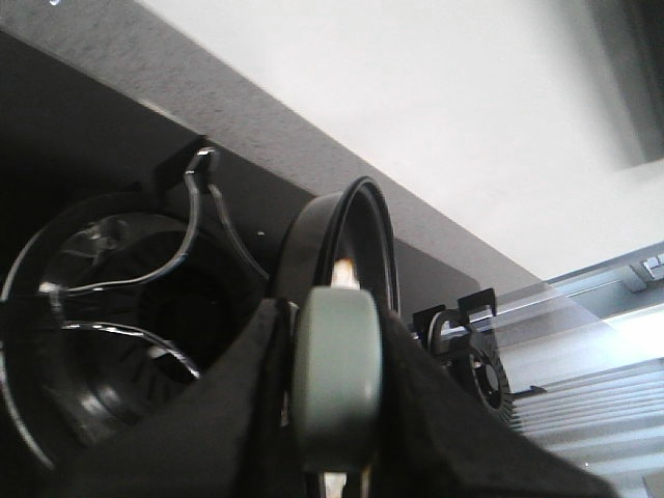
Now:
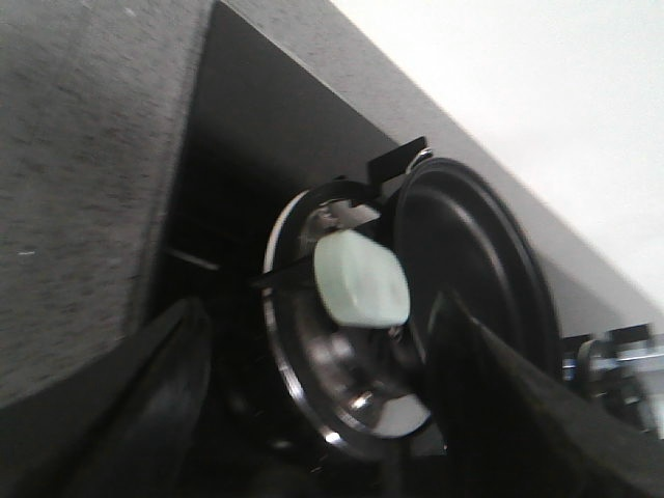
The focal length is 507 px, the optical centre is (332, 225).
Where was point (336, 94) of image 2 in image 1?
[123, 92]
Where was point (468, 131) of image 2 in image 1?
[304, 117]
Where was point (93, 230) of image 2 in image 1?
out of view
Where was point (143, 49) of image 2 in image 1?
out of view
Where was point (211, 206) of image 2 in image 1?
out of view
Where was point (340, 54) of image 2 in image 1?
[130, 44]
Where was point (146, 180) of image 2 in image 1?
out of view
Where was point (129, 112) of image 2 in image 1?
out of view
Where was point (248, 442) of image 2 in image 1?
out of view
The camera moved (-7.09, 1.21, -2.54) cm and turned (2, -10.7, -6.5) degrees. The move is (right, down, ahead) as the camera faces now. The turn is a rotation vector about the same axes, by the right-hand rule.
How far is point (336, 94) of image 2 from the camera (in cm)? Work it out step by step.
Match in image 1: (123, 92)
Lens distortion: small
Corrected for the turn = (123, 92) rotated by (-2, 10.7, 6.5) degrees = (242, 101)
Parallax in x = 242 − 336 = -94 px
Pixels from centre = 242 − 332 = -90 px
Depth = (focal length × move right − pixels from centre × move ahead) / parallax = (507 × (-7.09) − (-90) × (-2.54)) / (-94) = (-3594.63 − 228.6) / (-94) = -3823.23 / (-94) = 40.7 cm
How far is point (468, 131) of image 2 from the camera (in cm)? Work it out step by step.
Match in image 1: (304, 117)
Lens distortion: small
Corrected for the turn = (304, 117) rotated by (-2, 10.7, 6.5) degrees = (410, 137)
Parallax in x = 410 − 468 = -58 px
Pixels from centre = 410 − 332 = 78 px
Depth = (focal length × move right − pixels from centre × move ahead) / parallax = (507 × (-7.09) − 78 × (-2.54)) / (-58) = (-3594.63 − (-198.12)) / (-58) = -3396.51 / (-58) = 58.6 cm
